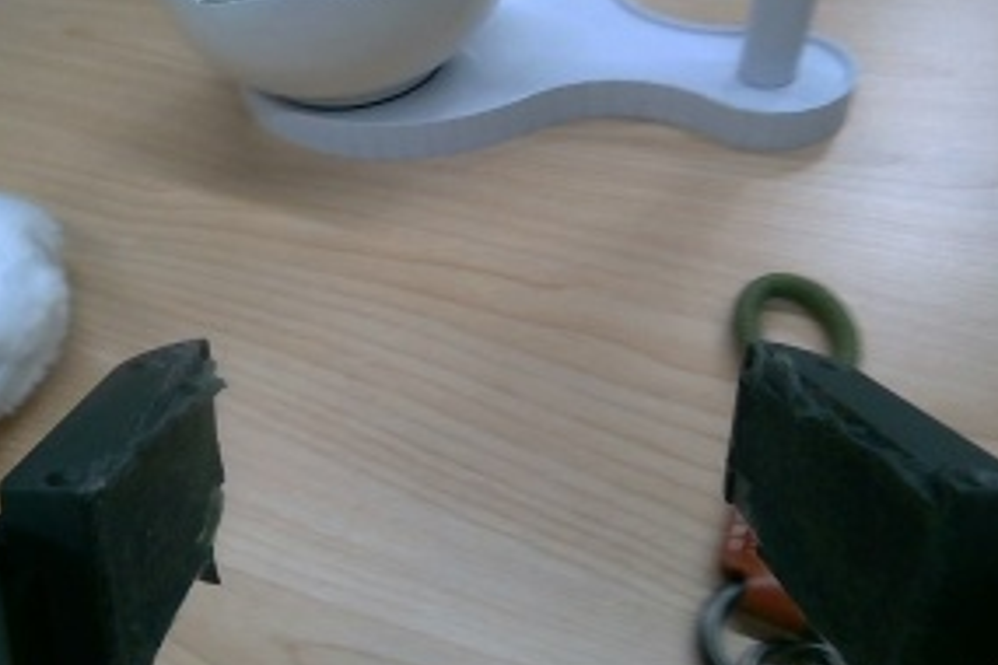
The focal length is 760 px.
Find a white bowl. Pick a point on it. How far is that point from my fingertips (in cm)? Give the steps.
Where the fingertips would meet: at (471, 390), depth ≈ 11.2 cm
White bowl: at (327, 12), depth ≈ 23.5 cm
Forward = object depth - fingertip depth = 23.5 - 11.2 = 12.3 cm
Right of the fingertips ≈ -3.5 cm
Down from the fingertips ≈ -11.0 cm
Straight-line distance = √(forward² + right² + down²) = √(12.3² + (-3.5)² + (-11.0)²) = 16.9 cm
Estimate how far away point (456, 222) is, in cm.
26.1
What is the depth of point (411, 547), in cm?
18.5
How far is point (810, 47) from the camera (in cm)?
27.7
